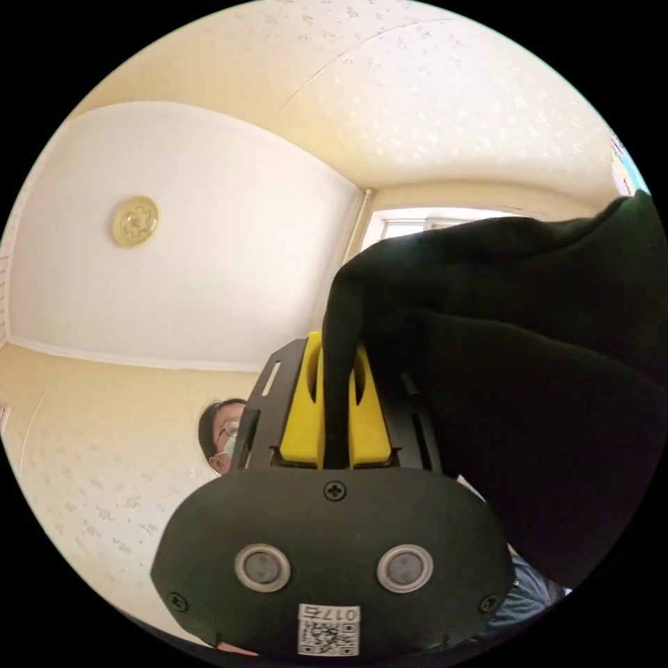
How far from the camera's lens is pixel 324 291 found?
6.940ft

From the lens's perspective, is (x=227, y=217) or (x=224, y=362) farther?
(x=224, y=362)

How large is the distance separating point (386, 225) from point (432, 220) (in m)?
0.582

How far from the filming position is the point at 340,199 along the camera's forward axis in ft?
5.911

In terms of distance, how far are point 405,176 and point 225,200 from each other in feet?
5.193

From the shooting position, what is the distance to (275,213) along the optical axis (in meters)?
1.507

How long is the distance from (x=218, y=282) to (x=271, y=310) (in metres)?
0.592

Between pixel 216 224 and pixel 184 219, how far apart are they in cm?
27.5

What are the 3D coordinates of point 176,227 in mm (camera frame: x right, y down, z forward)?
(-1220, -873, 1067)

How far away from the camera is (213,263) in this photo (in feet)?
4.559

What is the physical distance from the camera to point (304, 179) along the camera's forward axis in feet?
4.866

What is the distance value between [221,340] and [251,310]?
41.7cm

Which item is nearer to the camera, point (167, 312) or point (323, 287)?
point (167, 312)

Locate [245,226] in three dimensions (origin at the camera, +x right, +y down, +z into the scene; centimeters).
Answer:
(-75.3, -97.9, 141.6)

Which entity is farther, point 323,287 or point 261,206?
point 323,287

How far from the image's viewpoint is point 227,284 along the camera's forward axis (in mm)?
1541

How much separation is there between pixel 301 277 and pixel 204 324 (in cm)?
107.0

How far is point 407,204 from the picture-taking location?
1513 mm

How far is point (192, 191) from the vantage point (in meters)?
0.998

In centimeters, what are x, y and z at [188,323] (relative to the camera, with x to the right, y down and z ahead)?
(-129.2, -14.7, 146.3)

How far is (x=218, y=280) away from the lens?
1.477m
